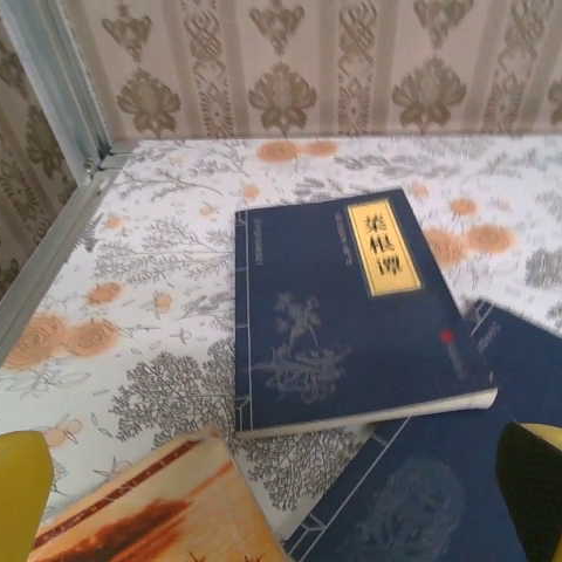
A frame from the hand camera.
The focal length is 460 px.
Input: If the photo is rotated 90 degrees clockwise, which ends up farther left: the orange-covered book at 164,505 or the navy booklet at 345,309?
Output: the orange-covered book
Input: Sliding the orange-covered book at 164,505 away from the navy booklet at 345,309? Push it left or right, as the camera sees it?
Output: left
Input: After mirroring the image horizontally, which of the two has the larger x coordinate, the orange-covered book at 164,505 or the navy booklet at 345,309?
Output: the orange-covered book
